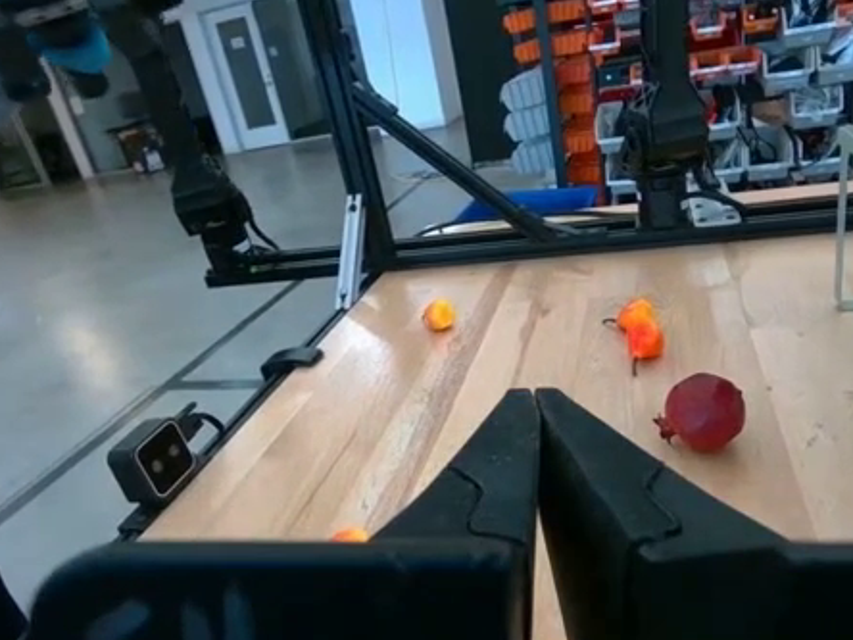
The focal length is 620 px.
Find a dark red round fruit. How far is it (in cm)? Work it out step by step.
Location: (704, 406)
Opposite edges: (688, 446), (721, 379)
Size in the image = √((721 - 688)² + (446 - 379)²) = 75 px
Physical size ≈ 4.7 cm
Depth = focal length × physical size / size in the image = 620 × 4.7 / 75 = 38.9 cm
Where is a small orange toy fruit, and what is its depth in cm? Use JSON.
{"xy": [438, 312], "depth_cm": 63.6}
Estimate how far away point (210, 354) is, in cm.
294.2
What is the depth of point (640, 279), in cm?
66.4
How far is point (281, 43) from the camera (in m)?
5.107
